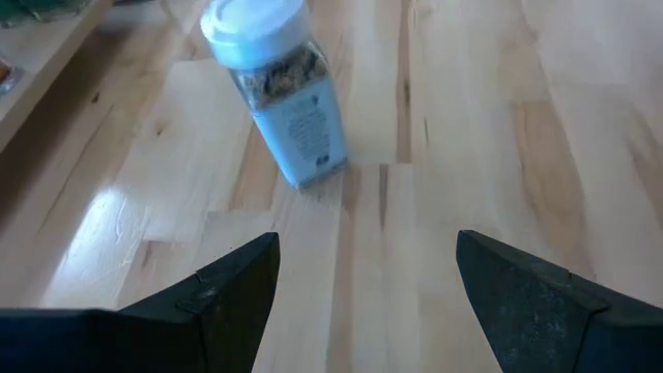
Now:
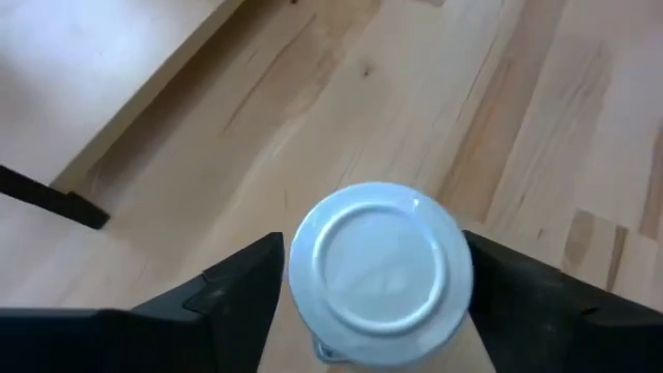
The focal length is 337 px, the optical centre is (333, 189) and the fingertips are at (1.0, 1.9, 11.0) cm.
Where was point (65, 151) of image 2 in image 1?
out of view
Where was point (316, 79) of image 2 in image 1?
[118, 153]
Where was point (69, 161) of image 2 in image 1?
out of view
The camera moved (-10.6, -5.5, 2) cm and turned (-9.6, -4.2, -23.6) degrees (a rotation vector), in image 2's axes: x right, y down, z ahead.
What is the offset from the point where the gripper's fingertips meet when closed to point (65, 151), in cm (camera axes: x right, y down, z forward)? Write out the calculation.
Same point in image 1: out of view, so can't triangulate
Estimated depth ≈ 17.3 cm
Right of the camera ≈ -14.0 cm
Down from the camera ≈ -2.0 cm
From the fingertips = (right, down, depth) − fingertips = (-14.0, -2.0, 17.3) − (1.0, 1.9, 11.0) = (-15.0, -3.9, 6.3) cm
Would closing now pinch that exact spot? no
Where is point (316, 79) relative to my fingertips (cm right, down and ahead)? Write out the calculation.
Same point in image 1: (118, 153)
Lens distortion: small
With the camera's turn undone = (118, 153) rotated by (9.6, 4.2, 23.6) degrees = (184, 18)
Parallax in x = 184 − 316 = -132 px
Pixels from centre = 184 − 333 = -149 px
Depth = (focal length × move right − pixels from centre × move ahead) / parallax = (337 × (-10.6) − (-149) × 2) / (-132) = (-3572.2 − (-298)) / (-132) = -3274.2 / (-132) = 24.8 cm
Right of the camera = (x − centre x) × depth / focal length = (316 − 333) × 24.8 / 337 = -1.3 cm
Down from the camera = (y − centre y) × depth / focal length = (79 − 189) × 24.8 / 337 = -8.1 cm
From the fingertips = (right, down, depth) − fingertips = (-1.3, -8.1, 24.8) − (1.0, 1.9, 11.0) = (-2.3, -10.0, 13.8) cm
Would closing now pinch that exact spot? no
